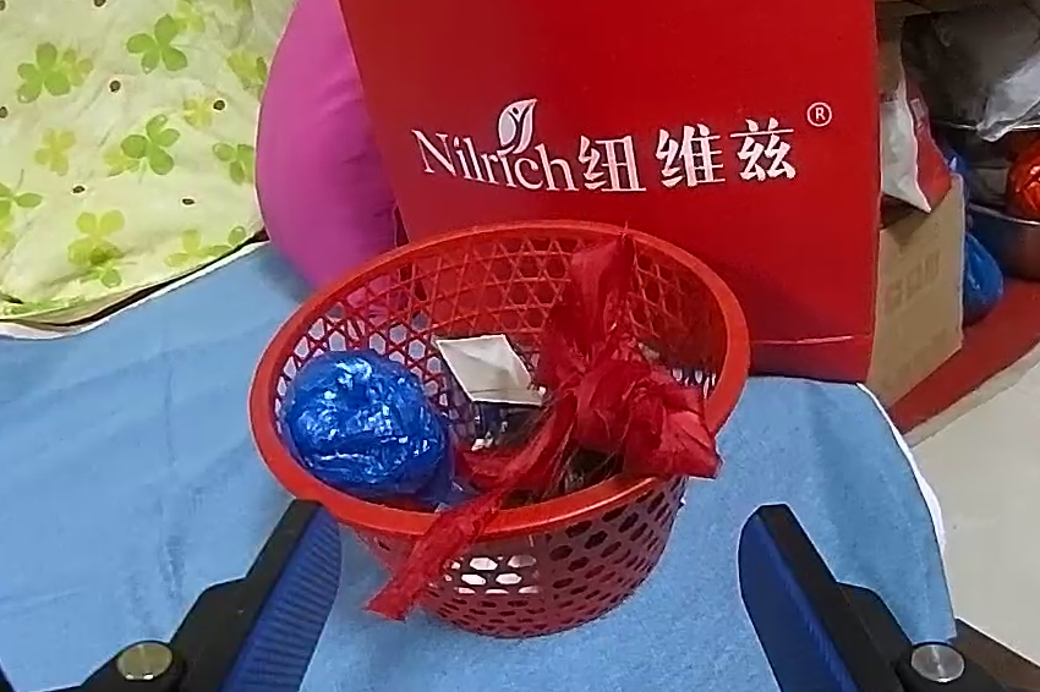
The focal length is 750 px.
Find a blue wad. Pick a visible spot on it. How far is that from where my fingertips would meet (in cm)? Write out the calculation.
Where the fingertips would meet: pixel (534, 508), depth ≈ 12.9 cm
Blue wad: pixel (361, 427), depth ≈ 29.3 cm
Ahead = object depth - fingertip depth = 29.3 - 12.9 = 16.4 cm
Right of the fingertips ≈ -6.8 cm
Down from the fingertips ≈ 1.4 cm
Straight-line distance = sqrt(ahead^2 + right^2 + down^2) = sqrt(16.4^2 + (-6.8)^2 + 1.4^2) = 17.8 cm
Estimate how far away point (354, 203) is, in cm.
63.1
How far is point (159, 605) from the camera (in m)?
0.405
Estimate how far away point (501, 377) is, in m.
0.395
